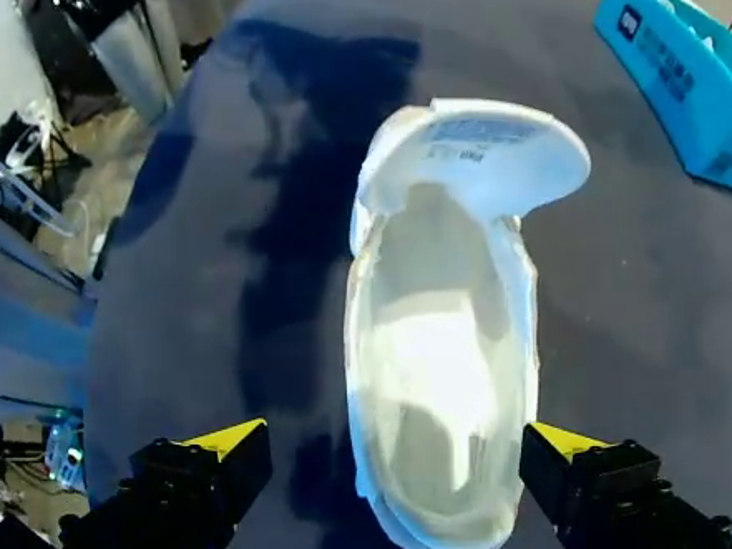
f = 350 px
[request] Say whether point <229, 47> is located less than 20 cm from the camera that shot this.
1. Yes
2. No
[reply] 2. No
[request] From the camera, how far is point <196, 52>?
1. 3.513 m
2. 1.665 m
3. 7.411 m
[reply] 2. 1.665 m
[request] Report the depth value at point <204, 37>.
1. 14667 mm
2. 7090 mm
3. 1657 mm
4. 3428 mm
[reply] 3. 1657 mm
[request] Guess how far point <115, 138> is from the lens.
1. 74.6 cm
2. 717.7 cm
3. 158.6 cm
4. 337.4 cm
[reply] 3. 158.6 cm
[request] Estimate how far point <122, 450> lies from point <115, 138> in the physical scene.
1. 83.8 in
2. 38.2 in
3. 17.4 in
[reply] 1. 83.8 in
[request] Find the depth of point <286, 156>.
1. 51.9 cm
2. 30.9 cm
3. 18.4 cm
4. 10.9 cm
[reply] 2. 30.9 cm
